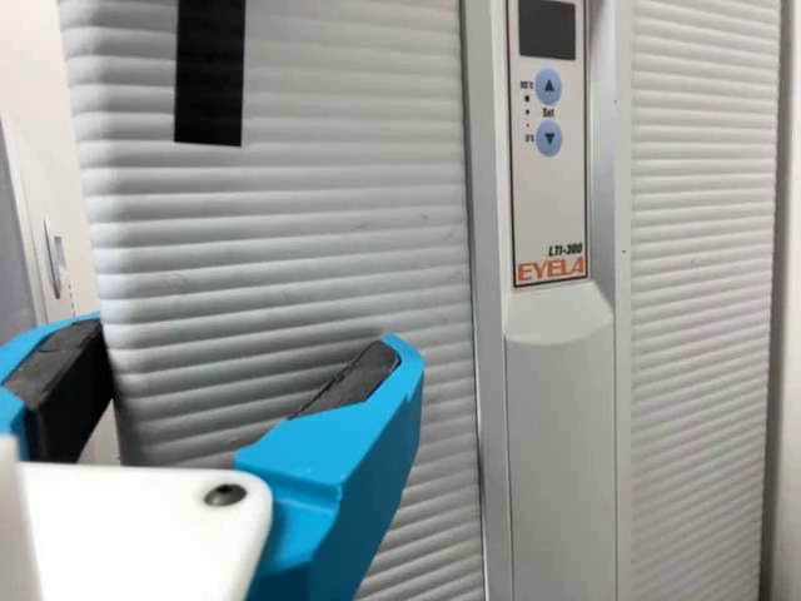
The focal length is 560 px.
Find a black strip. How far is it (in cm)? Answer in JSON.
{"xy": [209, 69], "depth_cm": 11.8}
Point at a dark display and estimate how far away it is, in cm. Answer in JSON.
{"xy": [546, 21], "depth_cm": 15.4}
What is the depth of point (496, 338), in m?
0.162
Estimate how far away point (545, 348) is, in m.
0.169
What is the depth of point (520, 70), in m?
0.153
